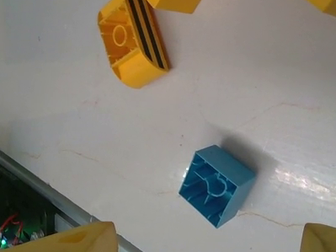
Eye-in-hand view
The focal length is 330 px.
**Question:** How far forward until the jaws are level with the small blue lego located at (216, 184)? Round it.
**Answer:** 0.09 meters

